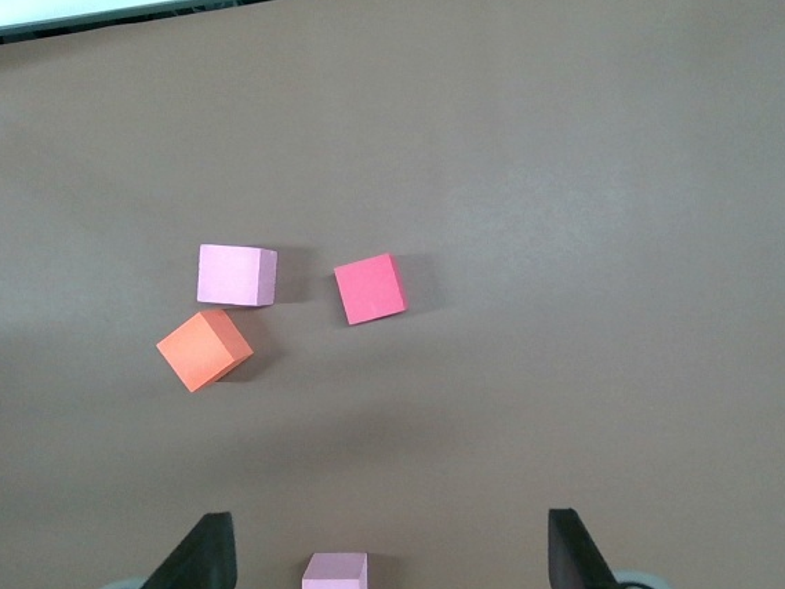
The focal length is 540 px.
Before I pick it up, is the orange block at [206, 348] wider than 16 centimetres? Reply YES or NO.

NO

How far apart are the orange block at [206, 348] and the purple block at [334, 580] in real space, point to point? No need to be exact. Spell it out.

twenty-eight centimetres

